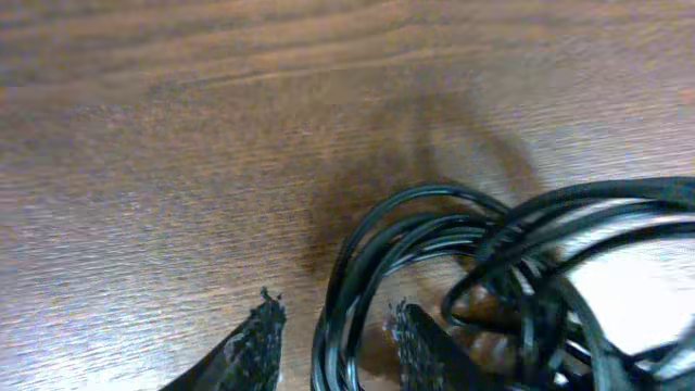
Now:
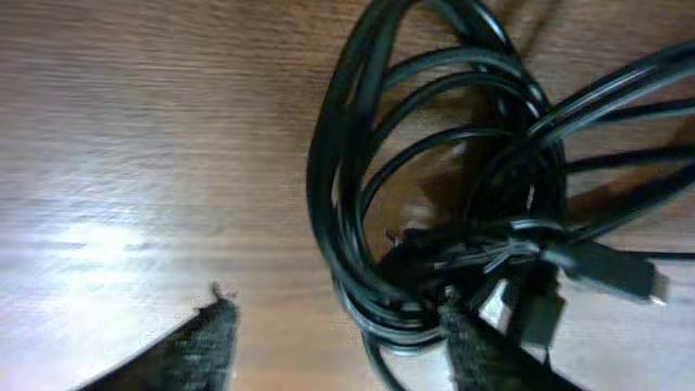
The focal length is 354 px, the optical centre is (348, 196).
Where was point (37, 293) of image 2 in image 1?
out of view
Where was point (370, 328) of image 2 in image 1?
out of view
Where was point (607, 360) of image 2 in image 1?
out of view
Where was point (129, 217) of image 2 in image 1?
out of view
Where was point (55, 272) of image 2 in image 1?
out of view
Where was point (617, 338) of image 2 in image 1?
out of view
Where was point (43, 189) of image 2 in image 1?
out of view
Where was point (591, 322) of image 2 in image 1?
out of view
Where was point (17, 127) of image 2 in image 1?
out of view
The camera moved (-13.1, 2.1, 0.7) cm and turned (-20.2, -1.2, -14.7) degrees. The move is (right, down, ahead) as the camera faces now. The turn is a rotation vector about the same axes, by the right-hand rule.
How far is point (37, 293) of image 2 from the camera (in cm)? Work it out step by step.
In image 1: out of view, so can't triangulate
Estimated depth ≈ 15.2 cm
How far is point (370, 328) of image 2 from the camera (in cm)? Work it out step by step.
In image 1: out of view, so can't triangulate
Estimated depth ≈ 13.0 cm
